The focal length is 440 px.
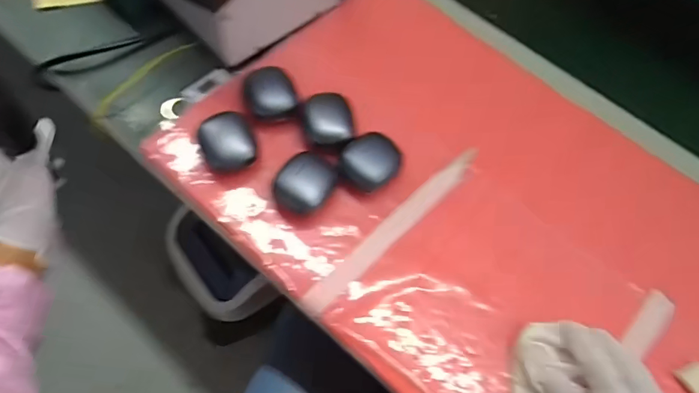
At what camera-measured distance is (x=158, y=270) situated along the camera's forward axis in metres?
0.994

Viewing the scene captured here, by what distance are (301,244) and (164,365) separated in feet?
2.662

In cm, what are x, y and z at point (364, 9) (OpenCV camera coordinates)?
(1.7, -21.0, 49.2)

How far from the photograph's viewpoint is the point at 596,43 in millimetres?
671

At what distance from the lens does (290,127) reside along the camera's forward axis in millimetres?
411

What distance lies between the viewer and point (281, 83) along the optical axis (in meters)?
0.408

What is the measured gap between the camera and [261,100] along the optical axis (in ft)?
1.317

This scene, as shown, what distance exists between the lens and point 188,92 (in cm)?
42.9

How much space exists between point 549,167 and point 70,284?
36.56 inches

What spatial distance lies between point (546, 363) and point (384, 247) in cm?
15.1

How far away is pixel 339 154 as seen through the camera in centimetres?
38.6

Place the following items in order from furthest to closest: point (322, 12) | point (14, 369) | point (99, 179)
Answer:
point (99, 179) → point (322, 12) → point (14, 369)

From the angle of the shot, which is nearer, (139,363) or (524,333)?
(524,333)

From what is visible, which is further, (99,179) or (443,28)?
(99,179)

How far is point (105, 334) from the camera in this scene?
3.092 feet

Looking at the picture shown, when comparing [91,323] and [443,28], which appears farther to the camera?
[91,323]

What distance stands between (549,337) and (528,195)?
0.435 feet

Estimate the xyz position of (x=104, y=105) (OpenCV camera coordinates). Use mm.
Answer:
(-232, -86, 414)

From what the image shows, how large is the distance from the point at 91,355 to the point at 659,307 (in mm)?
1008

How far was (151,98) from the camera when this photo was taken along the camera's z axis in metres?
0.460

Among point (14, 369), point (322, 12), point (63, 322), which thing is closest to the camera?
point (14, 369)

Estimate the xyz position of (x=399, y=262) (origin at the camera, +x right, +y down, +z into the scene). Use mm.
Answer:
(43, 56, 370)

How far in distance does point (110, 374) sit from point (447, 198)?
897 millimetres
